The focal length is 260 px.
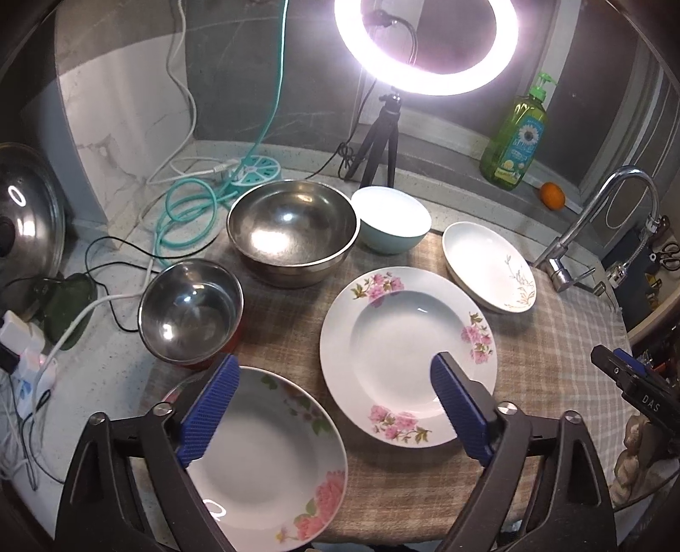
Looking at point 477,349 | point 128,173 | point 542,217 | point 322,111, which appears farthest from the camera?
point 542,217

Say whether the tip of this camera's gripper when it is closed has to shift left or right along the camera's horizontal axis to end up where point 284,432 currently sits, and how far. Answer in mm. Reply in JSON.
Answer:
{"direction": "left", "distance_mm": 46}

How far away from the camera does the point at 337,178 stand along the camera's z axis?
0.51m

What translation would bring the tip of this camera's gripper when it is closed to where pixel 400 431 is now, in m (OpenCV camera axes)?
(0.060, 0.101, 0.075)

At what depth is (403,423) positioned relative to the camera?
21.2 centimetres

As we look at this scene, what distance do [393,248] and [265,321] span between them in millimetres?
175

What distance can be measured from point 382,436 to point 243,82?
0.59m

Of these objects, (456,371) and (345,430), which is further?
(345,430)

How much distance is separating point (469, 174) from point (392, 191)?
0.785ft

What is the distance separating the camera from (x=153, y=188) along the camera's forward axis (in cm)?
39.0

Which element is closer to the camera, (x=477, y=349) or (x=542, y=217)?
(x=477, y=349)

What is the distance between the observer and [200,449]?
0.06m

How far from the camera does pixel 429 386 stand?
25.3 centimetres

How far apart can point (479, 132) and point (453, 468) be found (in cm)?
65.7

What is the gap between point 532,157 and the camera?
37.3cm

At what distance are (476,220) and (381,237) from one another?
1.107 feet

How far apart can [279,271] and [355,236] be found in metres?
0.09

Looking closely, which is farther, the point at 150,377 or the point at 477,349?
the point at 477,349

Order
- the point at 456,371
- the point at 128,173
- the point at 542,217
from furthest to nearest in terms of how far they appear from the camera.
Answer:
the point at 542,217 → the point at 128,173 → the point at 456,371

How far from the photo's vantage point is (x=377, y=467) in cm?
20.3

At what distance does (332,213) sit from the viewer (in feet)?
1.02

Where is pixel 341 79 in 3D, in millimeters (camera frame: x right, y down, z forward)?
(11, -353, 355)

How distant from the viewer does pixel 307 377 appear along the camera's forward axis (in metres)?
0.25

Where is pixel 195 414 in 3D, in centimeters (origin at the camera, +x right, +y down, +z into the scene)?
(-4.4, 4.1, 6.6)

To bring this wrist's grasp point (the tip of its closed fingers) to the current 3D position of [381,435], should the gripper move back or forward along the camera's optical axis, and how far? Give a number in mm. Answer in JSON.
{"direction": "forward", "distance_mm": 69}

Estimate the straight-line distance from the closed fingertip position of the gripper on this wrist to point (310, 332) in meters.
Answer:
0.15

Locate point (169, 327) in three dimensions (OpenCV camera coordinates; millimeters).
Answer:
(-171, 46, 228)
